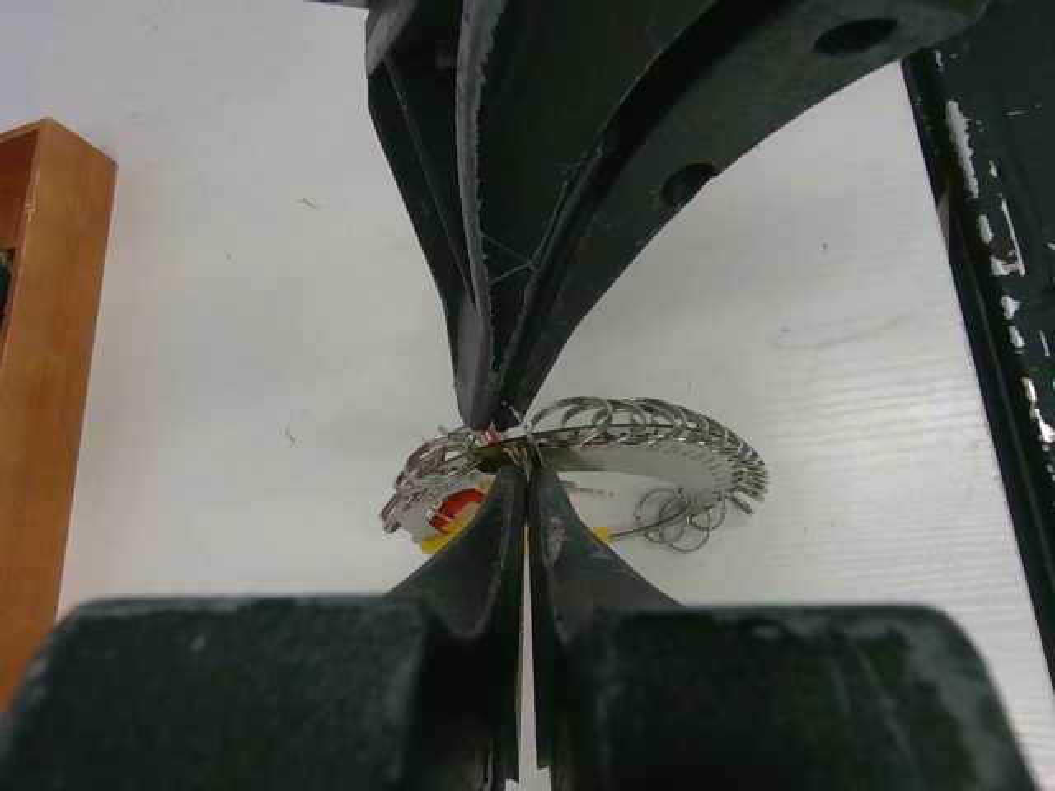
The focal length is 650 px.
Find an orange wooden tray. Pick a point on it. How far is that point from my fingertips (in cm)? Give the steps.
Where the fingertips would meet: at (527, 477), depth ≈ 14.9 cm
Orange wooden tray: at (56, 182), depth ≈ 38.1 cm
Forward = object depth - fingertip depth = 38.1 - 14.9 = 23.2 cm
Right of the fingertips ≈ -28.6 cm
Down from the fingertips ≈ -14.6 cm
Distance = √(forward² + right² + down²) = √(23.2² + (-28.6)² + (-14.6)²) = 39.6 cm
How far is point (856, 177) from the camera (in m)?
0.27
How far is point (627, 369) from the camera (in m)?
0.28
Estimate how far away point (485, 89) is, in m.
0.07
